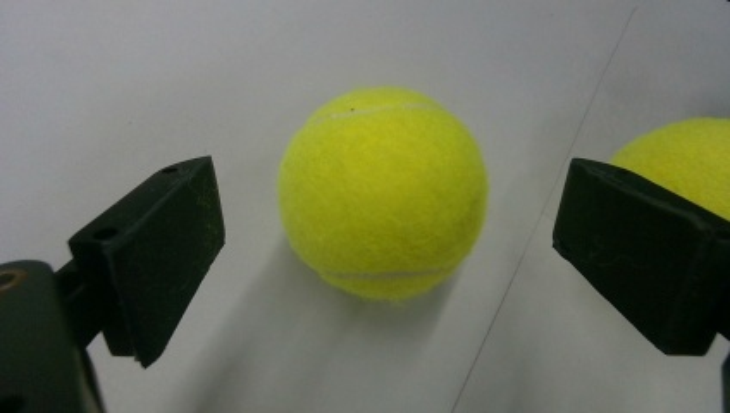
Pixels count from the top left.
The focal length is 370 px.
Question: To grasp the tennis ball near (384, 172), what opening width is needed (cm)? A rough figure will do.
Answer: 6 cm

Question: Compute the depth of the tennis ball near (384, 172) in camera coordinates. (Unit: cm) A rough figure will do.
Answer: 9 cm

